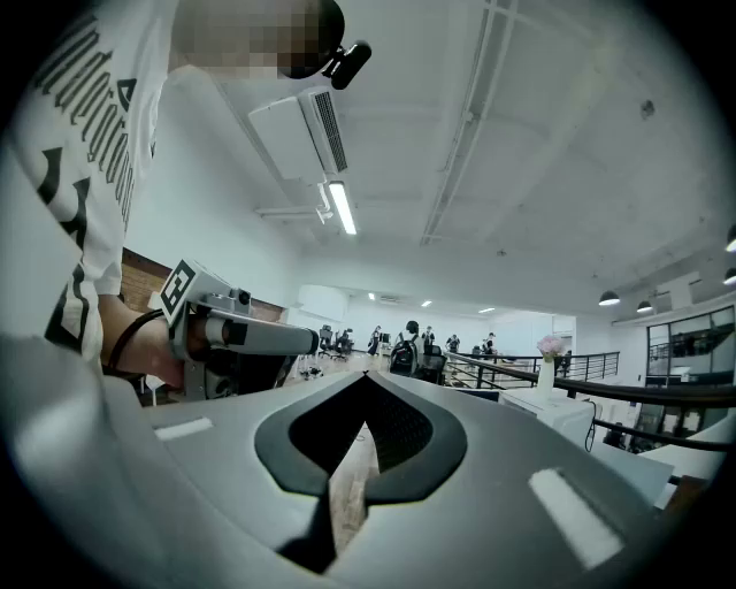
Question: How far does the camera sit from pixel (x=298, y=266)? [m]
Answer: Around 4.02 metres.

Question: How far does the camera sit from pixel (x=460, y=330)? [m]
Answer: Around 5.66 metres.

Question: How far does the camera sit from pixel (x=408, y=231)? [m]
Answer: Around 3.63 metres.

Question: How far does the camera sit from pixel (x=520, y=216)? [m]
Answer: Around 2.56 metres.

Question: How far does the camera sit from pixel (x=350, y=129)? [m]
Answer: Around 1.62 metres.

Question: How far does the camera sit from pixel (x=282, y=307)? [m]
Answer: Around 3.61 metres.

